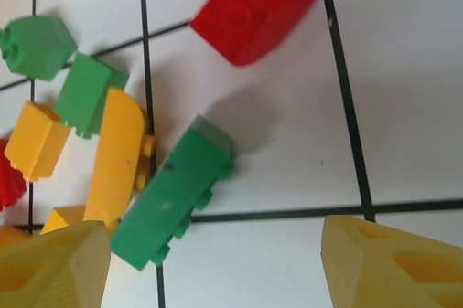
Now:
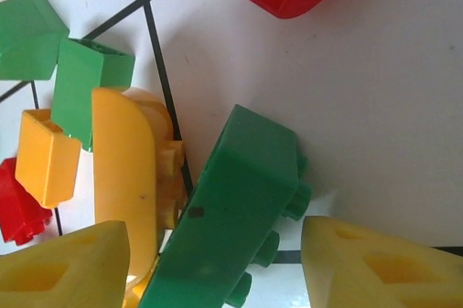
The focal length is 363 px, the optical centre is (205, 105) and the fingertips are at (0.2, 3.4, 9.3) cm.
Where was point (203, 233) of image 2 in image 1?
[170, 180]
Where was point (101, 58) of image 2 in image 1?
[108, 71]
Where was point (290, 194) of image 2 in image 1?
[223, 161]
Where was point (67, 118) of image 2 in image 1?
[69, 110]
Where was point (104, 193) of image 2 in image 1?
[102, 158]
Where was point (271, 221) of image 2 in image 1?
[209, 178]
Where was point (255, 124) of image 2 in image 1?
[209, 126]
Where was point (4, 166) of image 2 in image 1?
out of view
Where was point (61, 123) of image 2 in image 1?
[61, 114]
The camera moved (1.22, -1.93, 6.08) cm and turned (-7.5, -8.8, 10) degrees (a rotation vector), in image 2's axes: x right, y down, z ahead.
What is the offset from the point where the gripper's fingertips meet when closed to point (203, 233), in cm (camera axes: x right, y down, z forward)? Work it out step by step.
Same point in image 1: (170, 180)
Lens distortion: small
Without the rotation = (170, 180) rotated by (7.5, 8.8, -10) degrees = (235, 132)
Parallax in y = 132 − 233 = -101 px
Pixels from centre = 132 − 105 = 27 px
Depth = (focal length × move down − pixels from centre × move ahead) / parallax = (363 × (-1.93) − 27 × 6.08) / (-101) = (-700.59 − 164.16) / (-101) = -864.75 / (-101) = 8.6 cm
Right of the camera = (x − centre x) × depth / focal length = (203 − 205) × 8.6 / 363 = 0.0 cm
Down from the camera = (y − centre y) × depth / focal length = (233 − 105) × 8.6 / 363 = 3.0 cm
From the fingertips = (right, down, depth) − fingertips = (0.0, 3.0, 8.6) − (0.2, 3.4, 9.3) = (-0.2, -0.4, -0.7) cm
Between the fingers? yes
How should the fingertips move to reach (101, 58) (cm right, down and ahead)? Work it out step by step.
Same point in image 1: (108, 71)
Lens distortion: small
Without the rotation = (108, 71) rotated by (7.5, 8.8, -10) degrees = (156, 37)
Parallax in x = 156 − 101 = 55 px
Pixels from centre = 156 − 205 = -49 px
Depth = (focal length × move right − pixels from centre × move ahead) / parallax = (363 × 1.22 − (-49) × 6.08) / 55 = (442.86 − (-297.92)) / 55 = 740.78 / 55 = 13.5 cm
Right of the camera = (x − centre x) × depth / focal length = (101 − 205) × 13.5 / 363 = -3.9 cm
Down from the camera = (y − centre y) × depth / focal length = (58 − 105) × 13.5 / 363 = -1.7 cm
From the fingertips = (right, down, depth) − fingertips = (-3.9, -1.7, 13.5) − (0.2, 3.4, 9.3) = (-4.1, -5.1, 4.2) cm
Between the fingers? no
